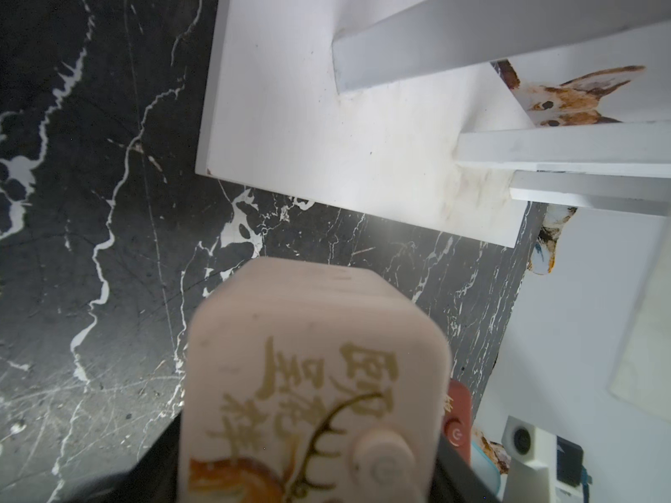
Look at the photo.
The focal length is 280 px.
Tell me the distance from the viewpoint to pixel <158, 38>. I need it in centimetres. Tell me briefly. The distance between the lens and pixel <158, 38> is 11.0 cm.
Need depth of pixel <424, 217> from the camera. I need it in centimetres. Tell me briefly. The distance from the camera to pixel <424, 217> is 25.3 cm.
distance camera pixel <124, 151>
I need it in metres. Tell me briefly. Looking through the camera, pixel <124, 151> is about 0.109 m away.
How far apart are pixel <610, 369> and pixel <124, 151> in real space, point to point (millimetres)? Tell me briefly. The 3D distance between pixel <610, 369> and pixel <124, 151> comes to 745 mm.
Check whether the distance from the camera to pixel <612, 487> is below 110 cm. Yep
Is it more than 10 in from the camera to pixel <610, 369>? Yep
